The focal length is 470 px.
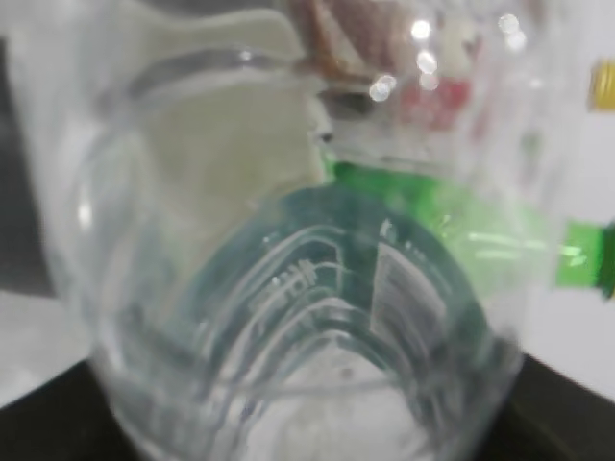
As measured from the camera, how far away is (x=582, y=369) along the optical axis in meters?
0.309

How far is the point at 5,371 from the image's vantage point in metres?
0.173

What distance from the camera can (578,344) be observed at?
0.307 meters

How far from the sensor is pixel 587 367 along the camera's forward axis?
308mm

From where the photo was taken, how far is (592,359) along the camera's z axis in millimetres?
308
